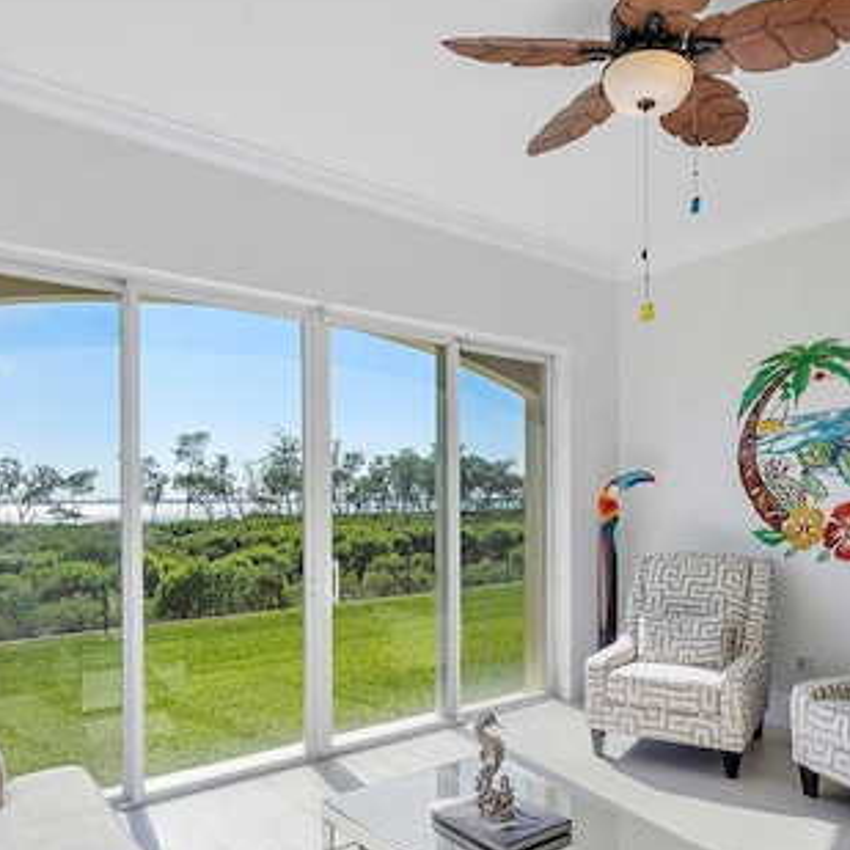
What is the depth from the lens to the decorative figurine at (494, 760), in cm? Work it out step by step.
Opposite edges: (491, 712), (495, 822)
Physical span parallel to the image plane ~ 29.1 cm
Span in pixels = sqrt((495 - 491)**2 + (822 - 712)**2) = 110 px
Focal length ~ 770 px
Depth = focal length * physical span / span in pixels = 770 * 29.1 / 110 = 203.7 cm
